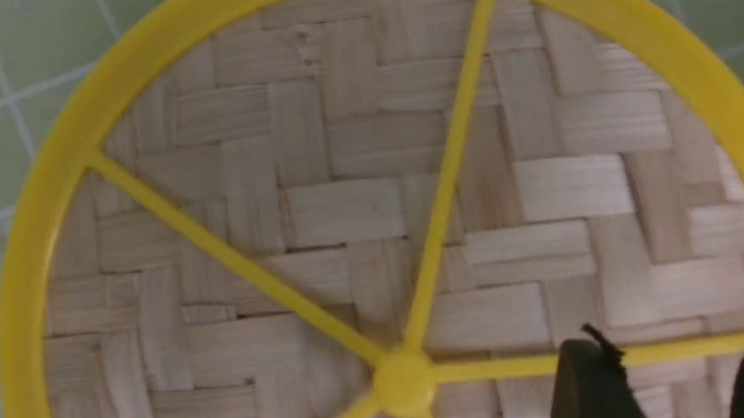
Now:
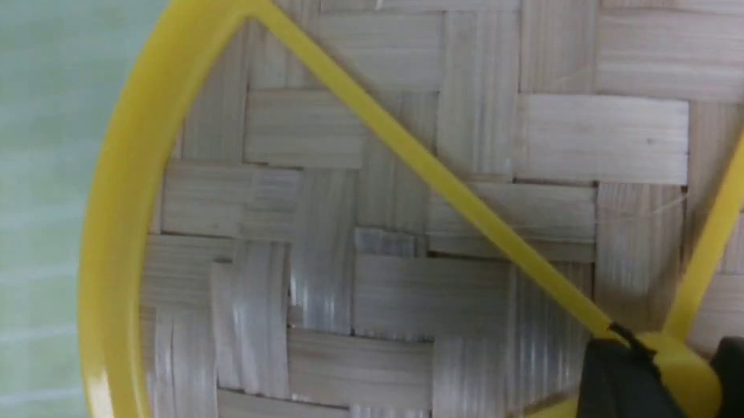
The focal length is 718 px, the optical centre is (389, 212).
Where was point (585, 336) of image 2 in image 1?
moved
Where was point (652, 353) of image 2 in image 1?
on the gripper
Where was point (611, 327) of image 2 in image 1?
moved
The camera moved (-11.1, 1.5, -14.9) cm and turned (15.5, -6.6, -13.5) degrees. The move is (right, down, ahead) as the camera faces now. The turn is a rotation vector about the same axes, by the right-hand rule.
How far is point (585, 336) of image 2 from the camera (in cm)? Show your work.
In image 1: it moved, so can't triangulate
Estimated depth ≈ 12.6 cm
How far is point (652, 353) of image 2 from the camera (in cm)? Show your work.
In image 1: it moves with the camera, so can't triangulate
Estimated depth ≈ 11.0 cm
